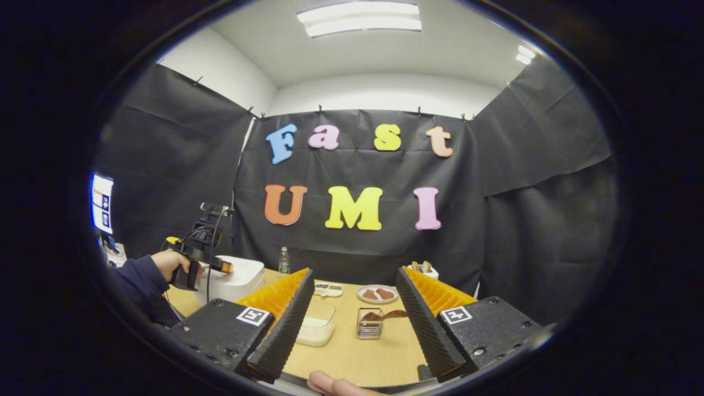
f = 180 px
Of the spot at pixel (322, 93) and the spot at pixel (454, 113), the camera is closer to the spot at pixel (454, 113).
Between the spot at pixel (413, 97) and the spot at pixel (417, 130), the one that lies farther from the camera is the spot at pixel (413, 97).
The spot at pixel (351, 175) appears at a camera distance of 4.0 feet.
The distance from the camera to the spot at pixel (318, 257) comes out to 3.5 feet.
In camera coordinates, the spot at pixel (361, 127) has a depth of 4.3 feet.
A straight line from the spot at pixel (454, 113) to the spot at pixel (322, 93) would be 5.5 feet long.
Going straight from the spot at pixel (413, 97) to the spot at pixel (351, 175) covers 4.9 feet.
